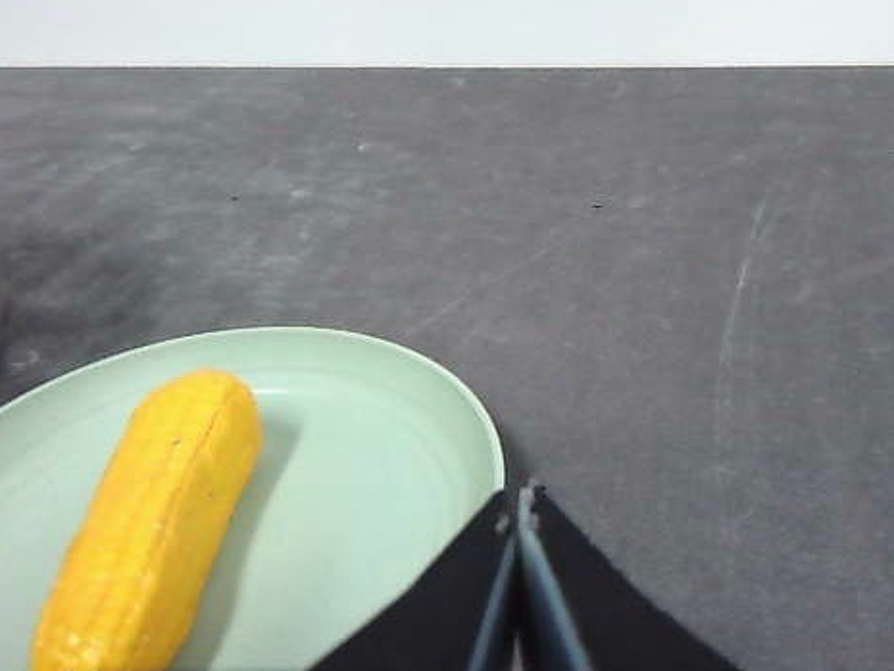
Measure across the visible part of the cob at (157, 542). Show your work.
Actual span ~ 3.9 cm
Opposite edges: (87, 513), (211, 565)
Span in pixels = sqrt((211 - 87)**2 + (565 - 513)**2) = 134 px
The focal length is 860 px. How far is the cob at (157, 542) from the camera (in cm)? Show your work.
Distance = focal length * actual span / span in pixels = 860 * 3.9 / 134 = 25.0 cm
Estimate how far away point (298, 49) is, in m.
0.78
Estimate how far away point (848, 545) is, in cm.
28.3
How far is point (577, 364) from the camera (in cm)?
37.6
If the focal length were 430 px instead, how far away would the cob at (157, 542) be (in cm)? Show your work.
Distance = focal length * actual span / span in pixels = 430 * 3.9 / 134 = 12.5 cm
